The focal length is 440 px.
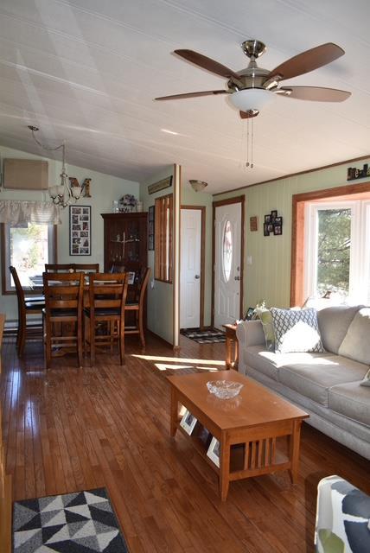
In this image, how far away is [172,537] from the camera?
6.85 ft

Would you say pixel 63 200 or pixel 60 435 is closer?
pixel 60 435

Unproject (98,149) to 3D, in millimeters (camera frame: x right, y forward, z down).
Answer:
(-1127, 5812, -1659)

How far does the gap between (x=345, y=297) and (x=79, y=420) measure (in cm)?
289

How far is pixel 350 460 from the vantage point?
2.86m

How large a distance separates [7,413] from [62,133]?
3405 mm

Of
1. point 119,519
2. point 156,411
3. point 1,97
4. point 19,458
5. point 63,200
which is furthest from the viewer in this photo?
point 63,200

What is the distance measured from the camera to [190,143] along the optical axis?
460 cm

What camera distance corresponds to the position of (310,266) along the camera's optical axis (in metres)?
5.08

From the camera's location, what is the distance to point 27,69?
3682 mm

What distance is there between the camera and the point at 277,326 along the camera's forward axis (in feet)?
12.6

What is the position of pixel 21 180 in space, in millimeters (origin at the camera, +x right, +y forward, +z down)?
(-2533, 6863, -1491)

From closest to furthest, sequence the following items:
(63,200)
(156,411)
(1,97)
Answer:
1. (156,411)
2. (1,97)
3. (63,200)

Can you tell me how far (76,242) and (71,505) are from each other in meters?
5.47

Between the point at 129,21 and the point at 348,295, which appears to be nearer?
the point at 129,21

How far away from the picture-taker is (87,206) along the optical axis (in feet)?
24.2

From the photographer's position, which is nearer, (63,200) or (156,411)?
(156,411)

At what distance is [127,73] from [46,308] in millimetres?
2596

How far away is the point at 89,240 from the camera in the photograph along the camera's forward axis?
7.42 meters

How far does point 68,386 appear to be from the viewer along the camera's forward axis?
4.25 metres

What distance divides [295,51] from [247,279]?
3.91 metres

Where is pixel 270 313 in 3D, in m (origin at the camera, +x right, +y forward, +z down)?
(0.78, 4.07, 0.34)

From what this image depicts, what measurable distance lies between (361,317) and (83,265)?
3.88 metres
